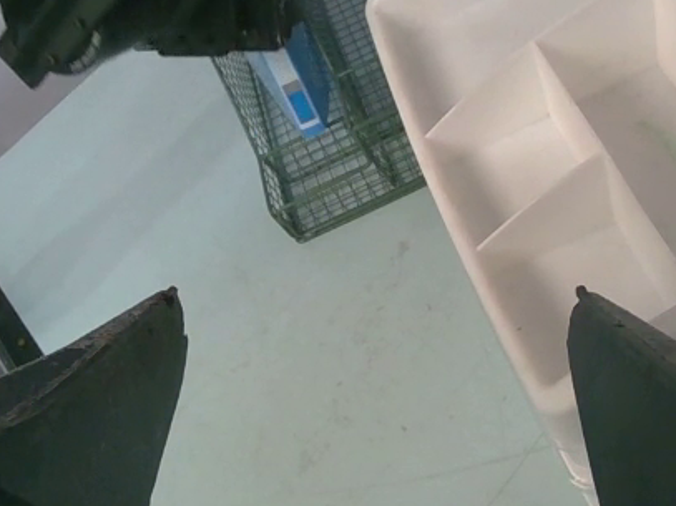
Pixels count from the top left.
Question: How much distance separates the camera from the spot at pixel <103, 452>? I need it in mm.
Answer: about 108 millimeters

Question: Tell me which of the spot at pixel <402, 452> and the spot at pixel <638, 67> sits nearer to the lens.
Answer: the spot at pixel <638, 67>

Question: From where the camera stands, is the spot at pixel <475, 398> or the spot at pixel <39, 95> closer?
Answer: the spot at pixel <475, 398>

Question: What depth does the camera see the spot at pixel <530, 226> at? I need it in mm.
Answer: about 260 millimeters

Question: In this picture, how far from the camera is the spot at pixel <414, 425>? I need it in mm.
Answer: about 479 millimeters

